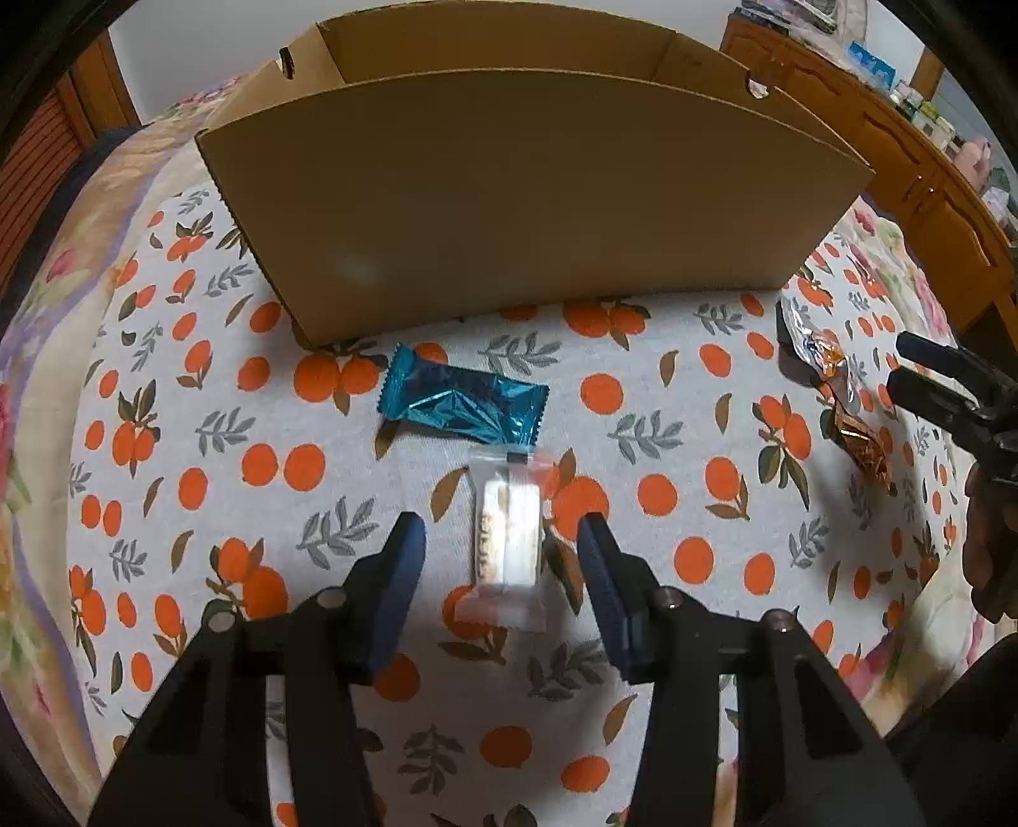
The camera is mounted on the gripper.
open gripper how much for the blue wrapper?
About 2.6 centimetres
depth from camera for the blue wrapper
About 15.5 centimetres
Okay, the white snack pack versus the cardboard box: which one's closer to the camera?
The cardboard box
Compute the real length of the blue wrapper.
About 6.5 centimetres
